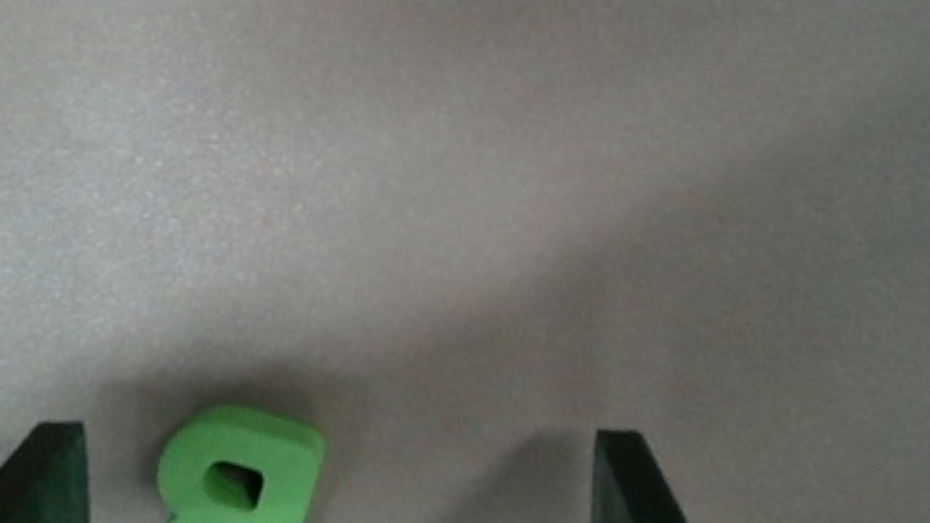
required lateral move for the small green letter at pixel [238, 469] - Left
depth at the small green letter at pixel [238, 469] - 159mm
